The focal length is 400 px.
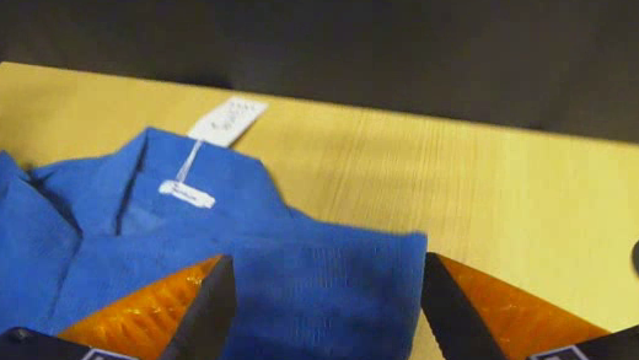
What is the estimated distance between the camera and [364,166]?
13.79 inches

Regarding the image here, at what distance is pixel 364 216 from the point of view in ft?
1.037

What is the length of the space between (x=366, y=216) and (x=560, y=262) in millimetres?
165

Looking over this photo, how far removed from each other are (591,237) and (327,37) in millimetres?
316

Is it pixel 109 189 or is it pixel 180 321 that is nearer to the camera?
pixel 180 321

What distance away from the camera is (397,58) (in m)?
0.350

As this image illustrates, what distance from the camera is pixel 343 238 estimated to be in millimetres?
294

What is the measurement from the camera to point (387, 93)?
0.397 metres

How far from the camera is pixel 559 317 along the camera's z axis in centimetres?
9.9

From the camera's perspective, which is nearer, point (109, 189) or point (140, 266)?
point (140, 266)

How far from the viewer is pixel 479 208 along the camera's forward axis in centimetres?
30.7

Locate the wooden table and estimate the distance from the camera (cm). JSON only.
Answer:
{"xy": [548, 197], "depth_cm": 30.3}

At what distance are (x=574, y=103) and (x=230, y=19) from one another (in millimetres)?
365

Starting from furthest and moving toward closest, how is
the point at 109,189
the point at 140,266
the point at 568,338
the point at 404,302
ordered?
1. the point at 109,189
2. the point at 140,266
3. the point at 404,302
4. the point at 568,338

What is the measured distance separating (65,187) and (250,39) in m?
0.264

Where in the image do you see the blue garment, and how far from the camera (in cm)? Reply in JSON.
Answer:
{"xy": [313, 355], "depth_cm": 23.3}

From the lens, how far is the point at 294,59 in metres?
0.389

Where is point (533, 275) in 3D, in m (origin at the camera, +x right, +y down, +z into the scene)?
(0.160, 0.088, 0.261)

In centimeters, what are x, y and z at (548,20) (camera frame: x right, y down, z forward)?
(19.2, -14.2, 26.1)
